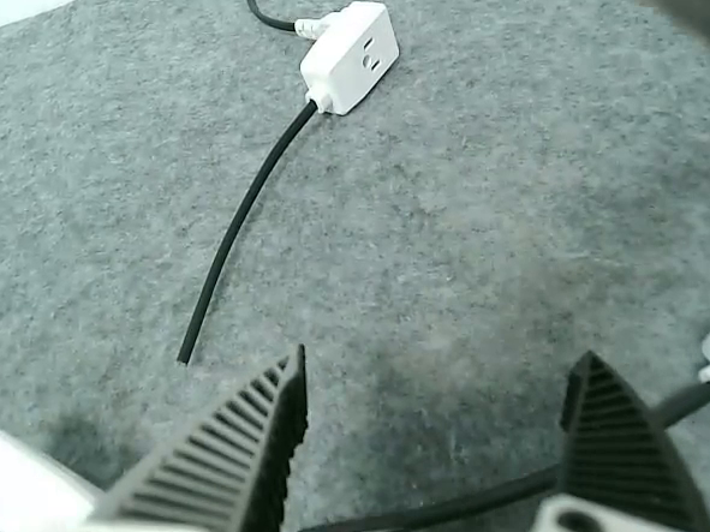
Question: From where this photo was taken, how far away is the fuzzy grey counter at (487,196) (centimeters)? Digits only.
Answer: 22.3

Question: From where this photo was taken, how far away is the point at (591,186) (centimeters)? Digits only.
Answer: 21.5

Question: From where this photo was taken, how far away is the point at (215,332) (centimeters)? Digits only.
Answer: 21.4

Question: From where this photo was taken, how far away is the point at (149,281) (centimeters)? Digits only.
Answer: 23.5

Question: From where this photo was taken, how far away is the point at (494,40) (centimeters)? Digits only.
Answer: 27.6

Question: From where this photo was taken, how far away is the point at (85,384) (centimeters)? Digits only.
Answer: 21.3

